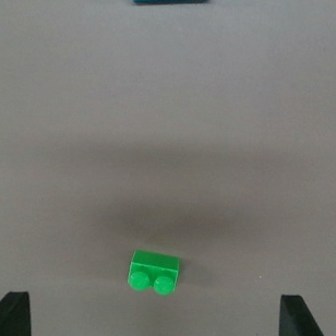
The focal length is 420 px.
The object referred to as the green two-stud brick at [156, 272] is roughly 6.5cm long.
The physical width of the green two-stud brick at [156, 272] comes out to 4.6cm.
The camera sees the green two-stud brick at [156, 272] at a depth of 54.8cm.
